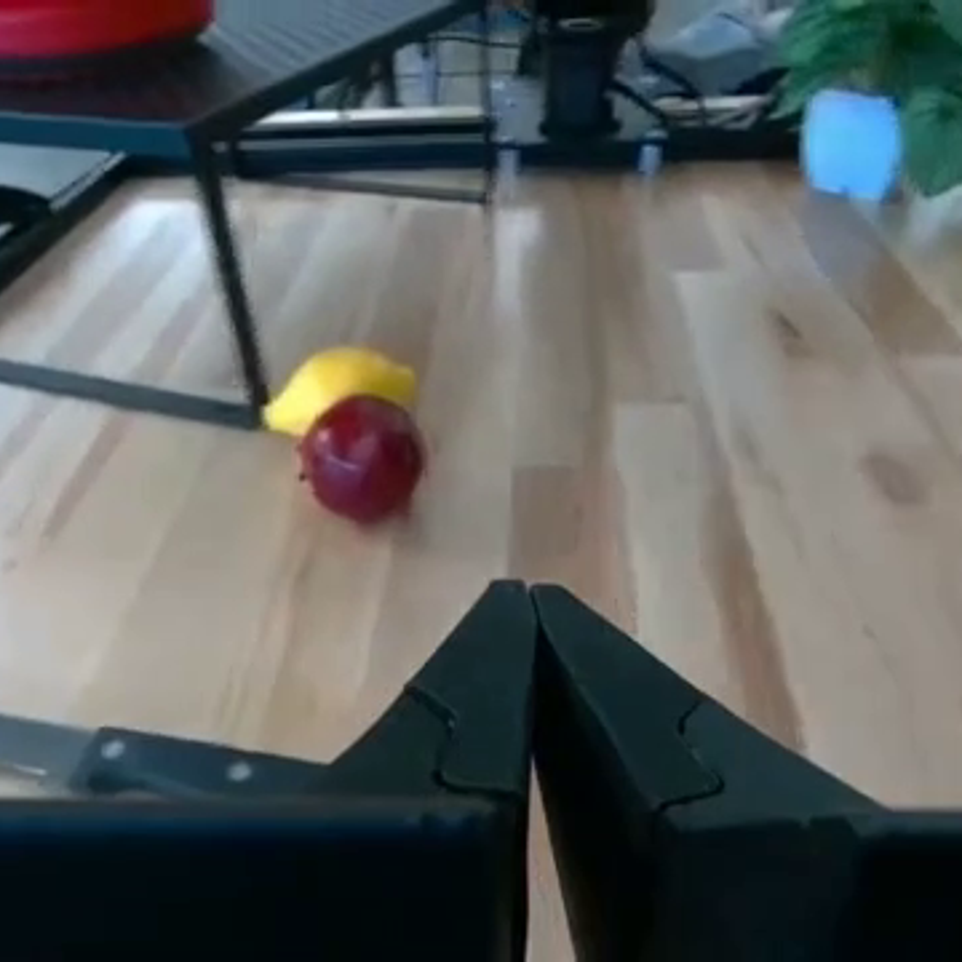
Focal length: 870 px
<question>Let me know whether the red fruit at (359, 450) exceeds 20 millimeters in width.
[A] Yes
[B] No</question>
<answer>A</answer>
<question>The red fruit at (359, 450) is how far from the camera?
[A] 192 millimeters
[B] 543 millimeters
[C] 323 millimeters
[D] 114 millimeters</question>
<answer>C</answer>
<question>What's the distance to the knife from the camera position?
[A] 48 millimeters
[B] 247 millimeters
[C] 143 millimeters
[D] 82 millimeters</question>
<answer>B</answer>
